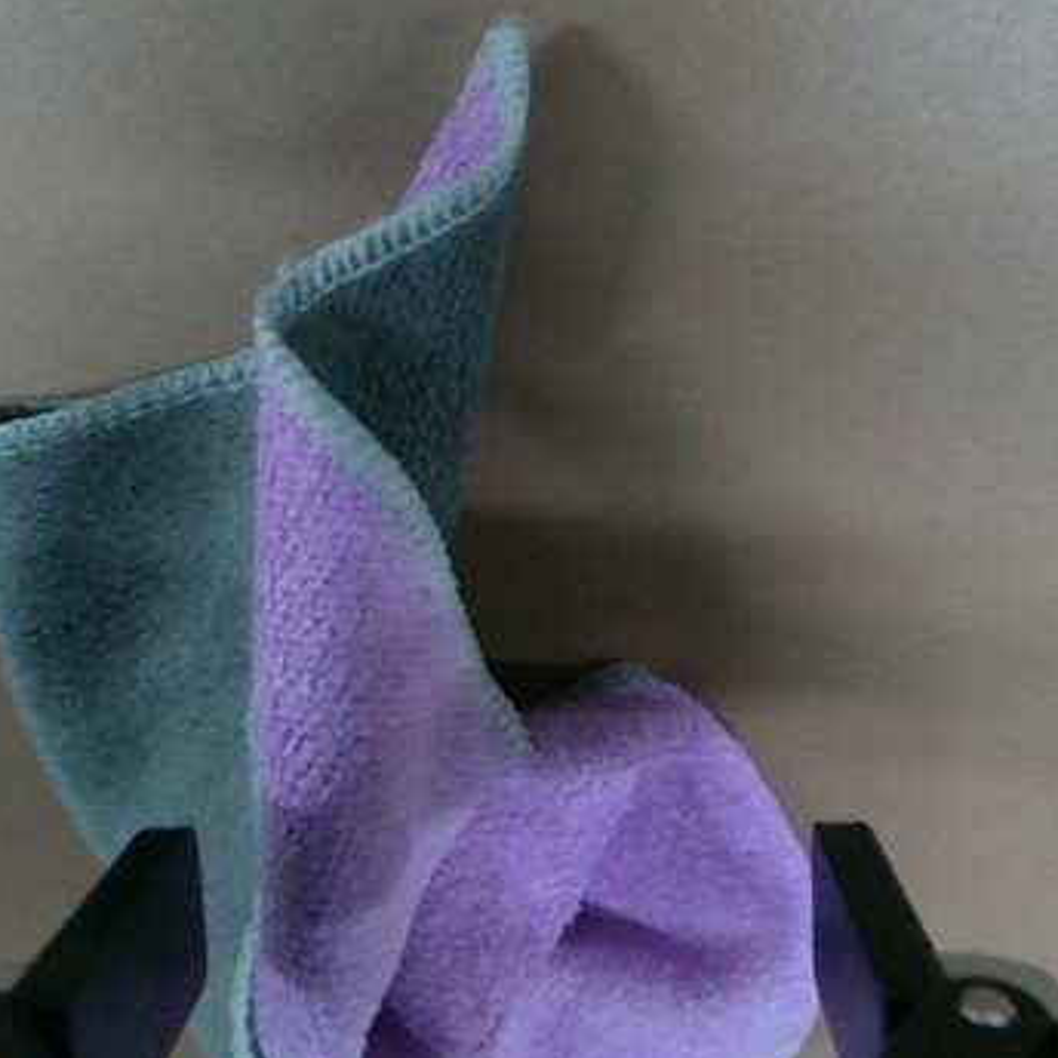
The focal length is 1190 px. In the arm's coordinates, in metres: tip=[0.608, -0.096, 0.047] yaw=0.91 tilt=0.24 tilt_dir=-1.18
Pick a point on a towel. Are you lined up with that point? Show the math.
Towel: pixel (367, 601)
Where the gripper would land: (522, 793)
Gap right in the picture ~ -0.013 m
Gap up in the picture ~ 0.043 m
Picture right, in the arm's axes = (cos(yaw), sin(yaw)) = (cos(0.91), sin(0.91)) = (0.614, 0.790)
Picture up, in the arm's axes = (-sin(yaw), cos(yaw)) = (-0.790, 0.614)
Move = gap right * picture right + gap up * picture up = -0.013 * (0.614, 0.790) + 0.043 * (-0.790, 0.614) = (-0.042, 0.016) m
Target = tip + move = (0.608, -0.096) + (-0.042, 0.016) = (0.566, -0.080) m
Distance to move = sqrt((-0.042)**2 + 0.016**2) = 0.045 m
Lined up (within 0.02 m)? 0.045 >= 0.02, so no
